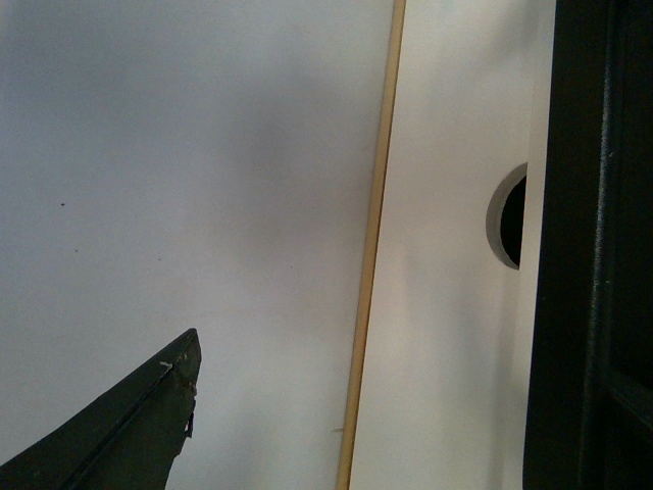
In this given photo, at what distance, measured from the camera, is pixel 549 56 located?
92 mm

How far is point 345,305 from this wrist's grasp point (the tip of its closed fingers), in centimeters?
13.6

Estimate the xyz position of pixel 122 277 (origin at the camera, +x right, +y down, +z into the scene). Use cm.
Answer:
(-9.5, 1.3, 18.8)

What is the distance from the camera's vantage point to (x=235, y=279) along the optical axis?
0.21m

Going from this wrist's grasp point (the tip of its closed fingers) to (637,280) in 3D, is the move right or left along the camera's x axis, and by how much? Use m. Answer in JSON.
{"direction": "right", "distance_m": 0.053}

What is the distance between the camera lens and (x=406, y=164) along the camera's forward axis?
0.714 ft

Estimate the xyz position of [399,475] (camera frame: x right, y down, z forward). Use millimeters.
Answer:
(32, 101, 180)

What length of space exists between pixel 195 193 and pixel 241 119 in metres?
0.05

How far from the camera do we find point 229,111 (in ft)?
0.69

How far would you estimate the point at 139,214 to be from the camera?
0.19 m

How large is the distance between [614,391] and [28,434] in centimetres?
21.1

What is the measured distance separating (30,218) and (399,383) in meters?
0.18

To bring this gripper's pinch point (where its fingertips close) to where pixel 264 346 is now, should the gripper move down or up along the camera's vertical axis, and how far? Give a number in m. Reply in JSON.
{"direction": "down", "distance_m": 0.029}

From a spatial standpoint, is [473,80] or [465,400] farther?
[473,80]

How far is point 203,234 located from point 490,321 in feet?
0.45

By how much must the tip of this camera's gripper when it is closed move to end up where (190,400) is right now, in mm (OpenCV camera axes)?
(-40, 13, -6)

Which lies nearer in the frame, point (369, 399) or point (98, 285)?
point (98, 285)

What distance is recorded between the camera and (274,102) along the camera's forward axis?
0.22 meters

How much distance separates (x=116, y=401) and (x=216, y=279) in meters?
0.13

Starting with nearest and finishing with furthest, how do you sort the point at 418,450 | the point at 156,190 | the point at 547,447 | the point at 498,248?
the point at 547,447
the point at 498,248
the point at 418,450
the point at 156,190

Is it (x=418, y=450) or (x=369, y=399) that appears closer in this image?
(x=418, y=450)

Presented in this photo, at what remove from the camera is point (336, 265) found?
234 millimetres

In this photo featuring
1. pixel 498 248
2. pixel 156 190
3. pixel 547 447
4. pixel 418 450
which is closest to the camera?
pixel 547 447

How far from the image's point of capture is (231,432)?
206 millimetres

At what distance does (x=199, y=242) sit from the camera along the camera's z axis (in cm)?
20.3

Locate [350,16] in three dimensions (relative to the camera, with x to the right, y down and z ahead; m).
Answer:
(0.014, -0.141, 0.243)

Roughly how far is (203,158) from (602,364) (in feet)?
0.60
